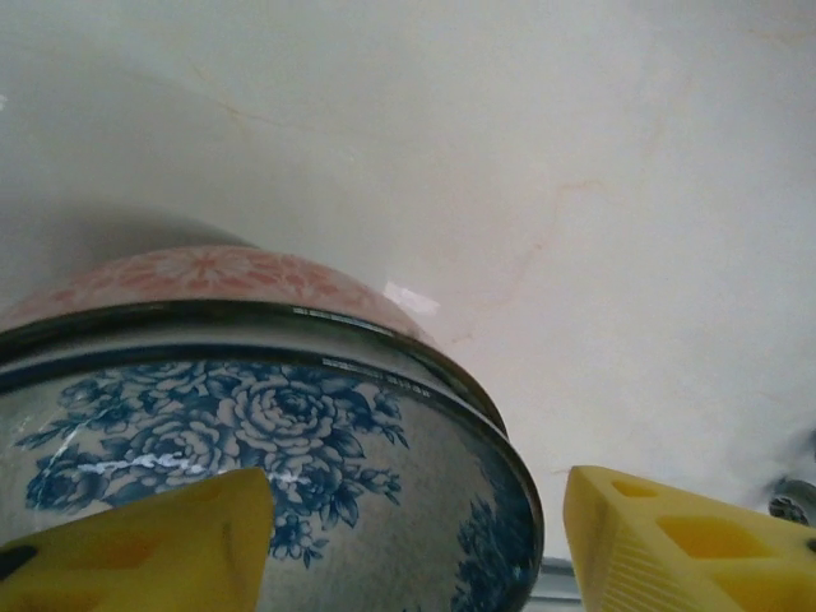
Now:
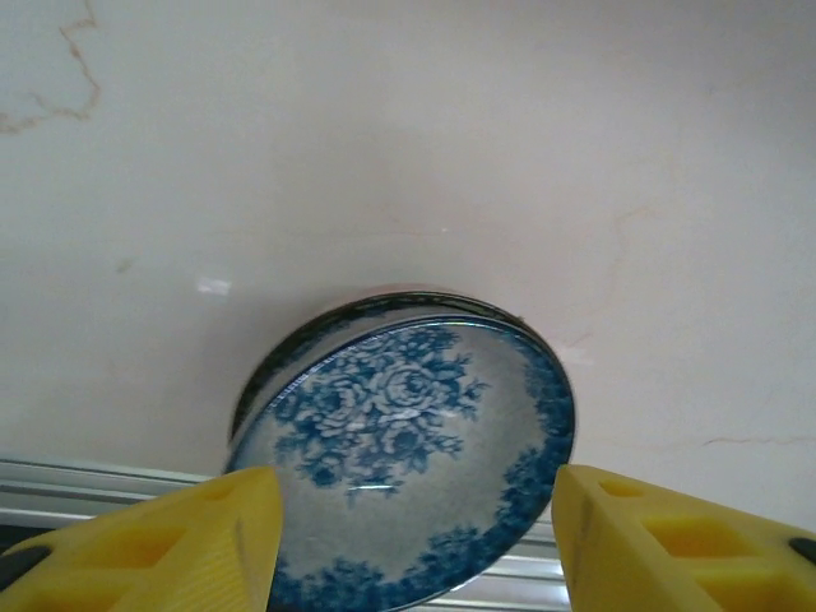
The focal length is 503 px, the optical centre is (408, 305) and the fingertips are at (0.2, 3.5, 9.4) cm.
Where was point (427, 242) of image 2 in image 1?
[247, 127]
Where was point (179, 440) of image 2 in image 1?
out of view
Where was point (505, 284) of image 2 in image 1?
[374, 241]
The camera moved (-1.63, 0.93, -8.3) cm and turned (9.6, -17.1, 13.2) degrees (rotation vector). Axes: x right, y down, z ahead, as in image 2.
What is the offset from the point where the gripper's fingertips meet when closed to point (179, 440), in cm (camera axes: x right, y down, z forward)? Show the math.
Same point in image 1: out of view, so can't triangulate
Depth by eye ≈ 22.2 cm
Right of the camera = (x - centre x) × depth / focal length = (179 - 408) × 22.2 / 503 = -10.1 cm
Down from the camera = (y - centre y) × depth / focal length = (440 - 305) × 22.2 / 503 = 6.0 cm
From the fingertips = (right, down, depth) - fingertips = (-10.1, 6.0, 22.2) - (0.2, 3.5, 9.4) = (-10.3, 2.5, 12.8) cm
Between the fingers? no
